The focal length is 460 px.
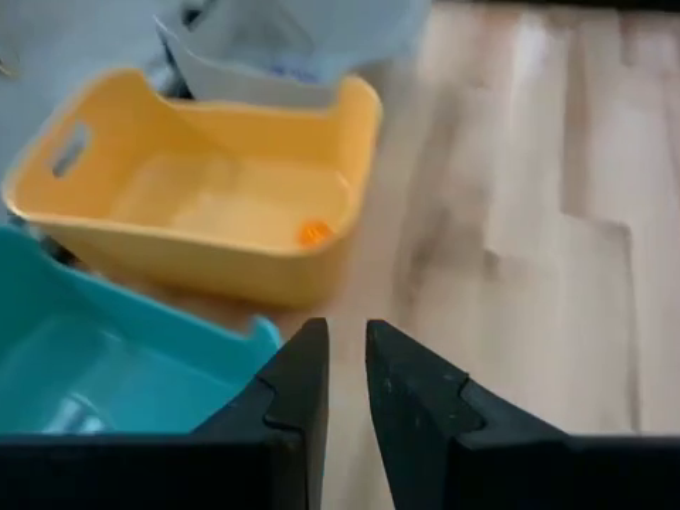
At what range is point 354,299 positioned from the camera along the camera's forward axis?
0.946ft

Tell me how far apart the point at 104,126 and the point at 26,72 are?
2.264 metres

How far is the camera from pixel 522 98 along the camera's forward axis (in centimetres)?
39.6

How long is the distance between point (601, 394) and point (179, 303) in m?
0.248

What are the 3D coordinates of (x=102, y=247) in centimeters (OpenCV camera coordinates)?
(-13.3, -0.4, 24.7)

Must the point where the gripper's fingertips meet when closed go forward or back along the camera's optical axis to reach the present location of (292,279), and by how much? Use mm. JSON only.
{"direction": "forward", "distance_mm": 131}

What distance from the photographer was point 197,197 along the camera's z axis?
0.338 meters

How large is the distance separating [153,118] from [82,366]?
187 millimetres

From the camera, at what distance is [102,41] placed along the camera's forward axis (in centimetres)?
212.7

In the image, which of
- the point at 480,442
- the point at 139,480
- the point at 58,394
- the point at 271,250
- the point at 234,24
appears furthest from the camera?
the point at 234,24

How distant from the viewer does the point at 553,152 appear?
1.172 feet

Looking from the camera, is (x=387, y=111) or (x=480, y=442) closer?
(x=480, y=442)

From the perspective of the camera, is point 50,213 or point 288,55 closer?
point 50,213

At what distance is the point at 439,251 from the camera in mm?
308

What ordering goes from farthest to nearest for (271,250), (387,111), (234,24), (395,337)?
(234,24) > (387,111) > (271,250) > (395,337)

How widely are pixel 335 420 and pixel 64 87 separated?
2.228m

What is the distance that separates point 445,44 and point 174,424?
407 millimetres

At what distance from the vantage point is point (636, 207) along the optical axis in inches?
12.72

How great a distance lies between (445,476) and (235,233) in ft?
0.897

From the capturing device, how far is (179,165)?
0.357 metres

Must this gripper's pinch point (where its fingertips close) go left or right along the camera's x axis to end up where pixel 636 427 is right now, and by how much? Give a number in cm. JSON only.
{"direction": "right", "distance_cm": 14.7}

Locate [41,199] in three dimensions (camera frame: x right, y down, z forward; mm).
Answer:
(-180, -34, 263)

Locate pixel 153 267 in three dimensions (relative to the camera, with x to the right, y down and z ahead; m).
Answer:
(-0.108, 0.007, 0.258)

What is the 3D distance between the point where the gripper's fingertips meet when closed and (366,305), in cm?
17.7

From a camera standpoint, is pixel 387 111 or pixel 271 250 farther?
pixel 387 111

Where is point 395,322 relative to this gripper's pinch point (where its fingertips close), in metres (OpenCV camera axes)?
(0.031, 0.020, 0.169)

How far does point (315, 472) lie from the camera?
6.9 cm
